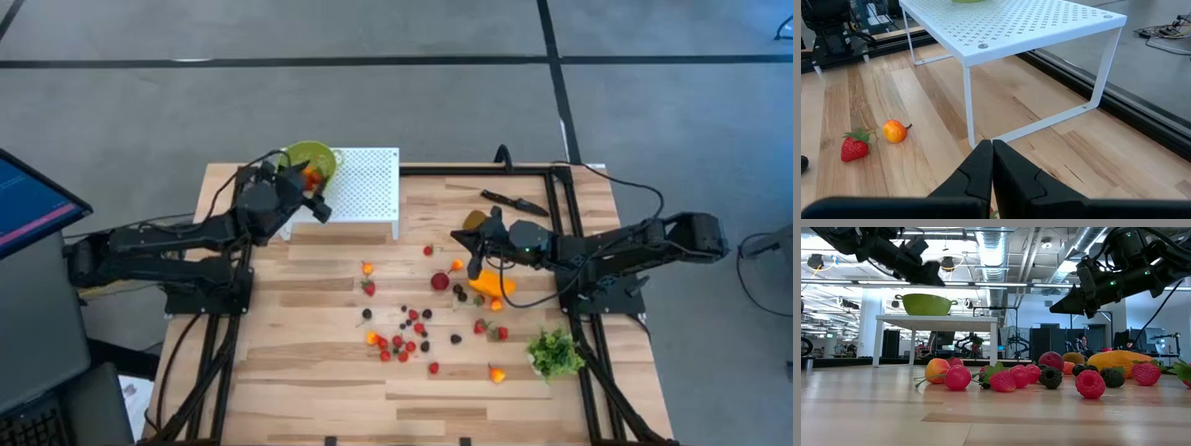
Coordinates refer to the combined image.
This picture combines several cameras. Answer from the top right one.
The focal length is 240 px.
1. The small orange fruit near [894, 130], left or right of the fingertips, and how much, in centimeters? No need to be exact.
Measured left/right from the fingertips, the small orange fruit near [894, 130] sits 12 cm to the left.
2. Guess how far the small orange fruit near [894, 130] is from the lens. In centimeters, please. No need to be exact.
The depth of the small orange fruit near [894, 130] is 33 cm.
3. Identify whether the strawberry near [855, 146] is left or right of the gripper in the image.
Aligning the TCP with the strawberry near [855, 146] requires a shift to the left.
